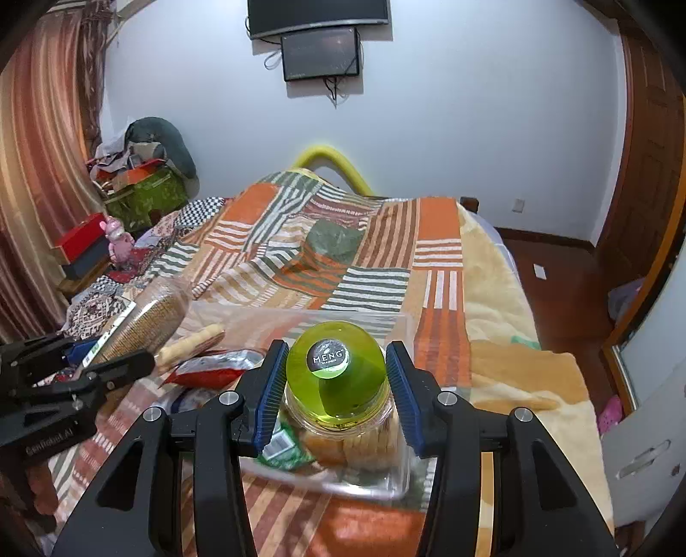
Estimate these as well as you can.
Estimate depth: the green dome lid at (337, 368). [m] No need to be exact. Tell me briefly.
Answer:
Close to 0.10 m.
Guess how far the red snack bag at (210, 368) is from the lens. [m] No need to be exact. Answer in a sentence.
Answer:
It's roughly 0.21 m from the lens.
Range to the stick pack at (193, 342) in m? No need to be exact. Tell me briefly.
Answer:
Somewhere near 0.23 m.
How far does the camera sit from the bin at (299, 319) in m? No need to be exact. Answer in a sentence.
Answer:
I'd say 0.26 m.
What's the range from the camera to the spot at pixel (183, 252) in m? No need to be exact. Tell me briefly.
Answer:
Estimated at 0.58 m.
